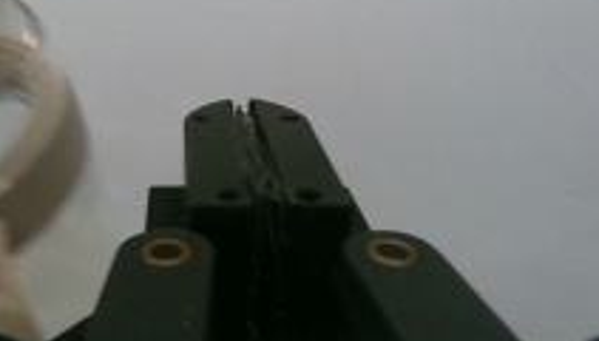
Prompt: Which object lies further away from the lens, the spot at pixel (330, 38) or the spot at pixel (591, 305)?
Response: That's the spot at pixel (330, 38).

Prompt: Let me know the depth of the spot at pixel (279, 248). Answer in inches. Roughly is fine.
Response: 3 in, roughly.

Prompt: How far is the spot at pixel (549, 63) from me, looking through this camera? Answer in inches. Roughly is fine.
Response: Its depth is about 11 in.

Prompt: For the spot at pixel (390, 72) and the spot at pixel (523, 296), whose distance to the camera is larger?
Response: The farther one is the spot at pixel (390, 72).

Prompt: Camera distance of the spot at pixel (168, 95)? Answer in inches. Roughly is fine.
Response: That's 11 in.

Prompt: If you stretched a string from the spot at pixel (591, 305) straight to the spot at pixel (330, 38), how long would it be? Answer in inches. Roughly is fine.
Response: I get 7 in.

